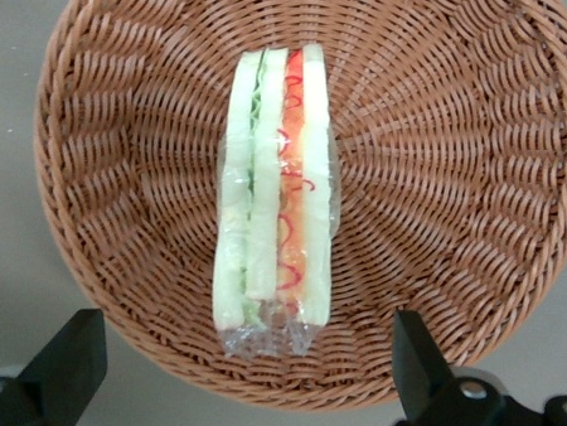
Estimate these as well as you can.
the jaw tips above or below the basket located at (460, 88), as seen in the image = Below
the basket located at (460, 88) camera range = 281 mm
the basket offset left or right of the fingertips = Right 112 mm
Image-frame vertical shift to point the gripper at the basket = Up
